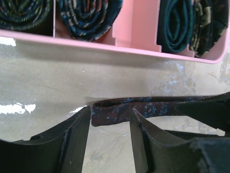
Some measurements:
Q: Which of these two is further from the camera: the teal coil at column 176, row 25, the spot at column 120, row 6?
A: the teal coil at column 176, row 25
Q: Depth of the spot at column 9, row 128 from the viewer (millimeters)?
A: 182 mm
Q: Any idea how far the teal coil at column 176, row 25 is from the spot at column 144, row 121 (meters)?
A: 0.155 m
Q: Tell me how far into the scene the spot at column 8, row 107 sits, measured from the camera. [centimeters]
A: 17.9 cm
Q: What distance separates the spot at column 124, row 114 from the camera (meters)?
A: 0.231 m
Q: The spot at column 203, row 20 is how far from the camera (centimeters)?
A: 22.4 cm
